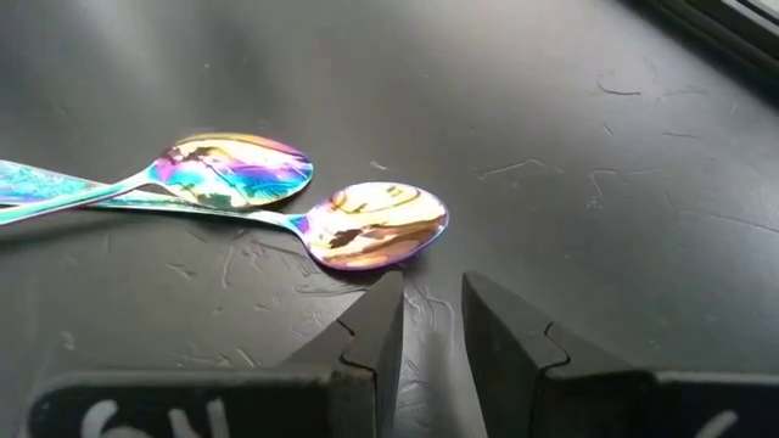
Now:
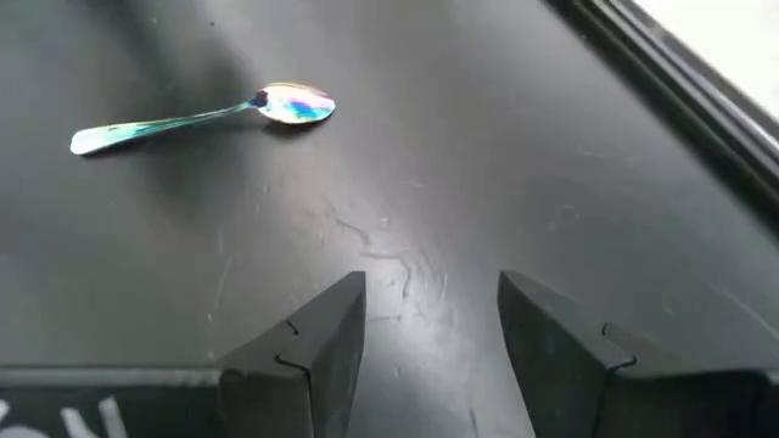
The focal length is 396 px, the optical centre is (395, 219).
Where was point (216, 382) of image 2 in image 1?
on the gripper
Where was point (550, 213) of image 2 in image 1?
[575, 182]
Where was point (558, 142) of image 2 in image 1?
[560, 85]
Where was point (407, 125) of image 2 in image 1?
[340, 80]
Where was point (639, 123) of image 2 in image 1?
[656, 52]
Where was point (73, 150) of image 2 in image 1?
out of view
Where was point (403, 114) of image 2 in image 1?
[333, 66]
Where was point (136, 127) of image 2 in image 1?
out of view
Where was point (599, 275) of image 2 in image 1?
[668, 265]
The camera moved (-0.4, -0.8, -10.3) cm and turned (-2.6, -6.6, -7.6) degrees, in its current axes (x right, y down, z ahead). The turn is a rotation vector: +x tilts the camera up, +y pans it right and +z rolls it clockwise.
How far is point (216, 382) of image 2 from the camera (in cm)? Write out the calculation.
Match in image 1: it moves with the camera, so can't triangulate
Estimated depth ≈ 3.5 cm
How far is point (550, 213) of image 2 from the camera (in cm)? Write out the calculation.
Match in image 1: (575, 182)
Lens distortion: small
Corrected for the turn = (575, 182) rotated by (2.6, 6.6, 7.6) degrees = (639, 190)
Shift in x = 639 - 550 = 89 px
Pixels from centre = 639 - 395 = 244 px
Depth = (focal length · move right - pixels from centre · move ahead) / shift = (396 · (-0.4) - 244 · (-10.3)) / 89 = (-158.4 - (-2513.2)) / 89 = 2354.8 / 89 = 26.5 cm
